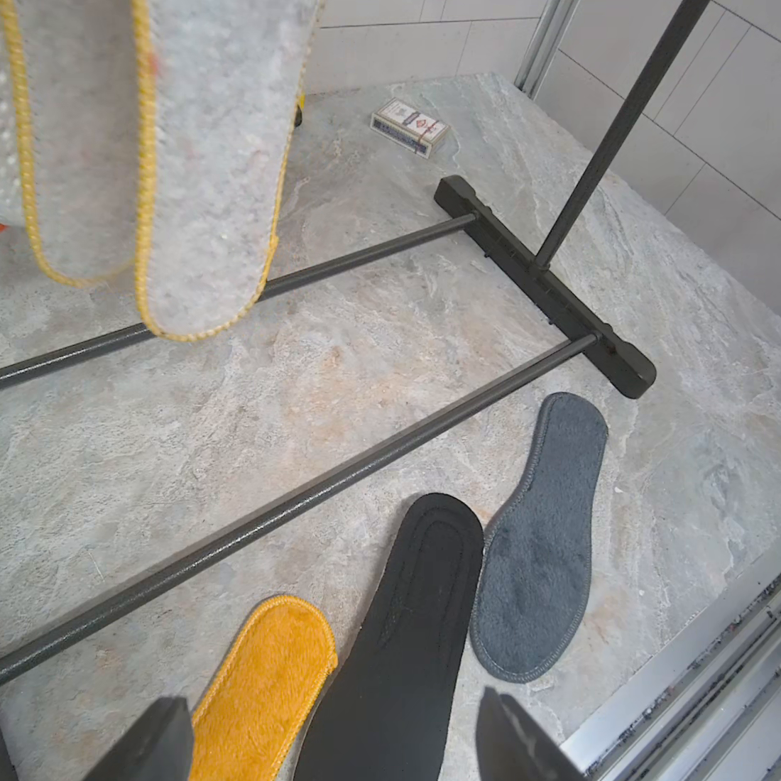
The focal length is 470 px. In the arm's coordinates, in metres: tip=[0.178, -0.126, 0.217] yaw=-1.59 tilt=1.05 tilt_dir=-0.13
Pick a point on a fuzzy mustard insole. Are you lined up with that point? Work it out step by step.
Fuzzy mustard insole: at (254, 708)
Where the gripper would land, going straight down: (271, 745)
Gap right in the image ≈ -0.010 m
Gap up in the image ≈ 0.018 m
Image right, in the arm's axes = (cos(yaw), sin(yaw)) = (cos(-1.59), sin(-1.59)) = (-0.019, -1.000)
Image up, in the arm's axes = (-sin(yaw), cos(yaw)) = (1.000, -0.019)
Move = gap right × image right + gap up × image up = -0.010 × (-0.019, -1.000) + 0.018 × (1.000, -0.019) = (0.018, 0.010) m
Target = tip + move = (0.178, -0.126) + (0.018, 0.010) = (0.196, -0.116) m
Distance to move = √(0.018² + 0.010²) = 0.021 m
Lined up (within 0.02 m)? 0.021 ≥ 0.02, so no
